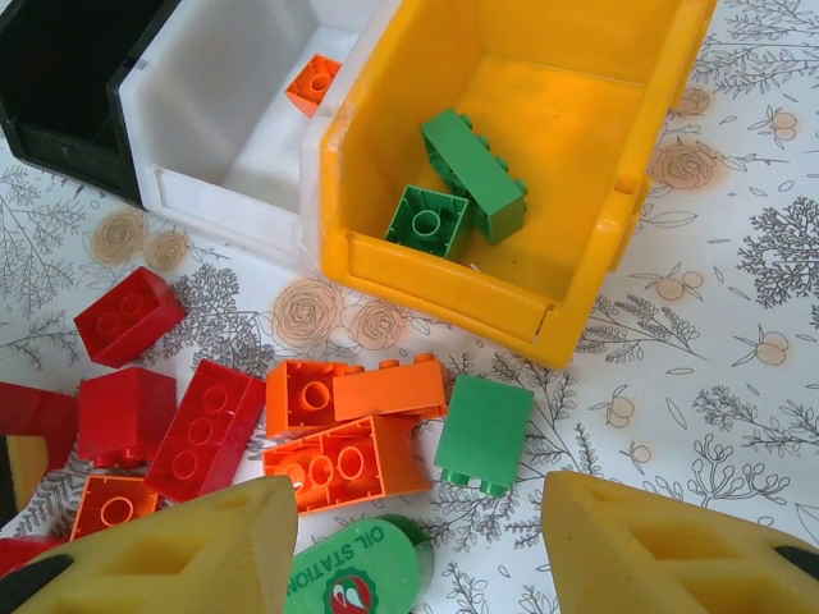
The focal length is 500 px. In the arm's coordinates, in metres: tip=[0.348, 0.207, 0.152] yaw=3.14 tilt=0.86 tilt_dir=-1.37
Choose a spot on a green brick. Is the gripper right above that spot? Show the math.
Green brick: pixel (484, 432)
Where the gripper would land: (487, 506)
Gap right in the image ~ 0.004 m
Gap up in the image ~ 0.026 m
Image right, in the arm's axes = (cos(yaw), sin(yaw)) = (cos(3.14), sin(3.14)) = (-1.000, 0.002)
Image up, in the arm's axes = (-sin(yaw), cos(yaw)) = (-0.002, -1.000)
Move = gap right * image right + gap up * image up = 0.004 * (-1.000, 0.002) + 0.026 * (-0.002, -1.000) = (-0.004, -0.026) m
Target = tip + move = (0.348, 0.207) + (-0.004, -0.026) = (0.344, 0.181) m
Length of the move = sqrt((-0.004)**2 + (-0.026)**2) = 0.026 m
Lined up (within 0.02 m)? 0.026 >= 0.02, so no
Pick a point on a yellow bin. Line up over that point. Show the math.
Yellow bin: pixel (384, 166)
Where the gripper would land: (487, 506)
Gap right in the image ~ -0.032 m
Gap up in the image ~ 0.147 m
Image right, in the arm's axes = (cos(yaw), sin(yaw)) = (cos(3.14), sin(3.14)) = (-1.000, 0.002)
Image up, in the arm's axes = (-sin(yaw), cos(yaw)) = (-0.002, -1.000)
Move = gap right * image right + gap up * image up = -0.032 * (-1.000, 0.002) + 0.147 * (-0.002, -1.000) = (0.032, -0.147) m
Target = tip + move = (0.348, 0.207) + (0.032, -0.147) = (0.380, 0.060) m
Length of the move = sqrt(0.032**2 + (-0.147)**2) = 0.150 m
Lined up before moving (within 0.02 m)? 0.150 >= 0.02, so no
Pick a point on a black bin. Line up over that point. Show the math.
Black bin: pixel (64, 77)
Where the gripper would land: (487, 506)
Gap right in the image ~ -0.245 m
Gap up in the image ~ 0.259 m
Image right, in the arm's axes = (cos(yaw), sin(yaw)) = (cos(3.14), sin(3.14)) = (-1.000, 0.002)
Image up, in the arm's axes = (-sin(yaw), cos(yaw)) = (-0.002, -1.000)
Move = gap right * image right + gap up * image up = -0.245 * (-1.000, 0.002) + 0.259 * (-0.002, -1.000) = (0.244, -0.259) m
Target = tip + move = (0.348, 0.207) + (0.244, -0.259) = (0.592, -0.052) m
Length of the move = sqrt(0.244**2 + (-0.259)**2) = 0.356 m
Lined up before moving (within 0.02 m)? 0.356 >= 0.02, so no
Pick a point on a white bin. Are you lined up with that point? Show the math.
White bin: pixel (218, 115)
Where the gripper would land: (487, 506)
Gap right in the image ~ -0.134 m
Gap up in the image ~ 0.211 m
Image right, in the arm's axes = (cos(yaw), sin(yaw)) = (cos(3.14), sin(3.14)) = (-1.000, 0.002)
Image up, in the arm's axes = (-sin(yaw), cos(yaw)) = (-0.002, -1.000)
Move = gap right * image right + gap up * image up = -0.134 * (-1.000, 0.002) + 0.211 * (-0.002, -1.000) = (0.134, -0.211) m
Target = tip + move = (0.348, 0.207) + (0.134, -0.211) = (0.482, -0.004) m
Length of the move = sqrt(0.134**2 + (-0.211)**2) = 0.250 m
Lined up (within 0.02 m)? 0.250 >= 0.02, so no
